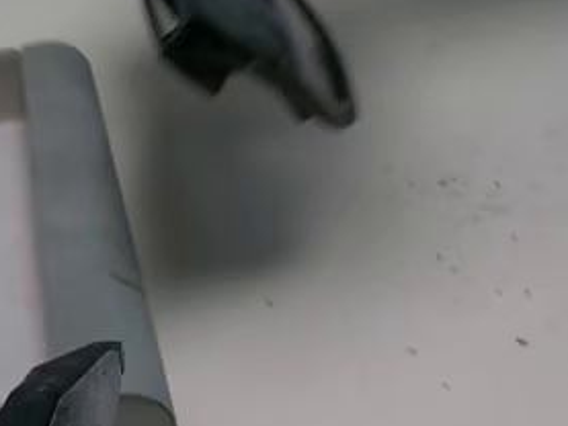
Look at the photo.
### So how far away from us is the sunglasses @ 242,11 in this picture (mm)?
158

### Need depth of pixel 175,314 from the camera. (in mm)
203

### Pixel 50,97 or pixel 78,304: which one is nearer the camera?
pixel 78,304

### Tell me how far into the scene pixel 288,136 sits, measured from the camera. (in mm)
265

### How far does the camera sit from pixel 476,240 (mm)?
223

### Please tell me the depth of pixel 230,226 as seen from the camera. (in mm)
230

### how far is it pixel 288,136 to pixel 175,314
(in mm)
85

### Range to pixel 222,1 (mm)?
158

